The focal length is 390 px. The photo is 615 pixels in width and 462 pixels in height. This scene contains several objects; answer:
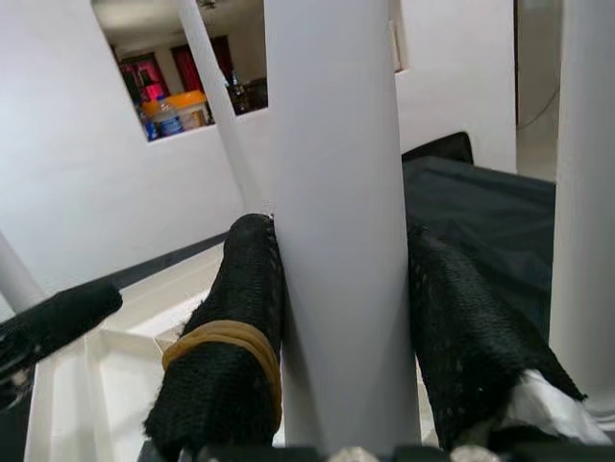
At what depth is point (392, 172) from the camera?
81 mm

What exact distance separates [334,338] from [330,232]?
2.1 centimetres

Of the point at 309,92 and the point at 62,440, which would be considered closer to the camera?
the point at 309,92

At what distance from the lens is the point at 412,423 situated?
0.283 feet

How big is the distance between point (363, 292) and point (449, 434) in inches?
1.11

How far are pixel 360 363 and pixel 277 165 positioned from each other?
4.5 cm

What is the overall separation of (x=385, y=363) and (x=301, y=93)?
0.057 metres

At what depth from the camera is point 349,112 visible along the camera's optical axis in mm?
76

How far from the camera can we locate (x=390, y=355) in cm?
8.0

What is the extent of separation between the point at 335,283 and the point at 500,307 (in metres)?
0.030

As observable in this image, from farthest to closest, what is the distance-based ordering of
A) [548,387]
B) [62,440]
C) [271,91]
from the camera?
[62,440] → [271,91] → [548,387]

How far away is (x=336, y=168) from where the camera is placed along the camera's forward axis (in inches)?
3.00

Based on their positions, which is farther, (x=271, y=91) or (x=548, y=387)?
(x=271, y=91)

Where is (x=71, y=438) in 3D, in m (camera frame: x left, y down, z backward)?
(0.204, 0.185, -0.337)

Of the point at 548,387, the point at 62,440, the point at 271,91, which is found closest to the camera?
the point at 548,387

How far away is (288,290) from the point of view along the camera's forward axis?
0.083m

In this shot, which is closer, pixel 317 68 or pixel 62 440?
pixel 317 68

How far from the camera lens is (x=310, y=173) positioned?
78 mm

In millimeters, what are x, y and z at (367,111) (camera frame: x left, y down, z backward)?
(-12, -23, -77)

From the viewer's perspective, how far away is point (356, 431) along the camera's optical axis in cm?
8.0

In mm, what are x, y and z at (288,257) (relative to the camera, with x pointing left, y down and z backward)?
(4, 7, -82)

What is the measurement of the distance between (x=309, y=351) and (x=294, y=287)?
0.014 m

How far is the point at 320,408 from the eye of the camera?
81 millimetres
